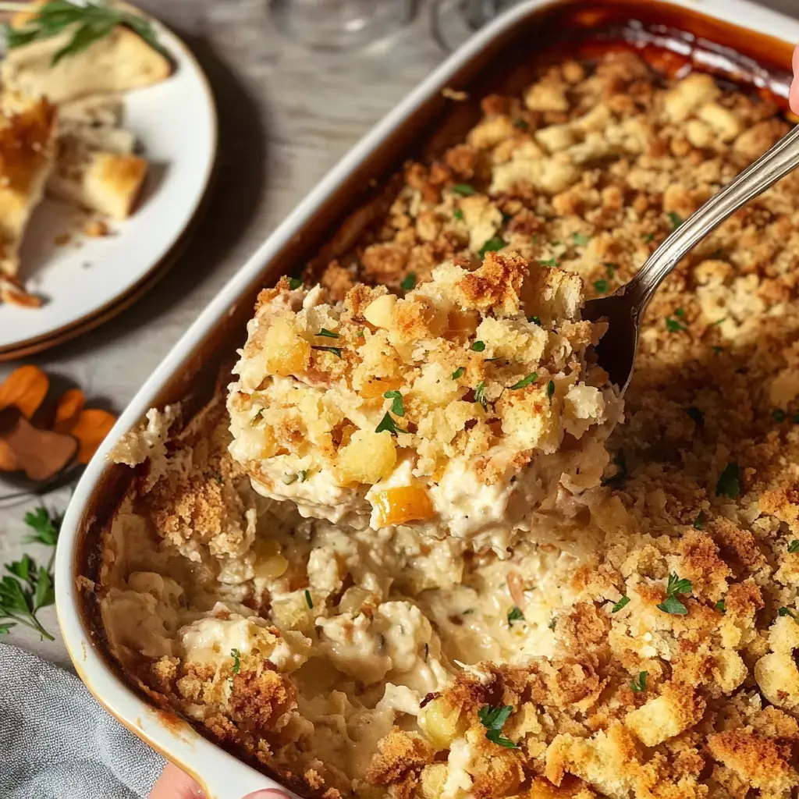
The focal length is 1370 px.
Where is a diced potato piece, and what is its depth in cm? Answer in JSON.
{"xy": [402, 505], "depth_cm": 44.7}
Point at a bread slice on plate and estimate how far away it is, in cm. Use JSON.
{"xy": [97, 178], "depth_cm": 63.6}
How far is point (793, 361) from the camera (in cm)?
51.8
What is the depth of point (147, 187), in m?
0.65
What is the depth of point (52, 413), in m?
0.61
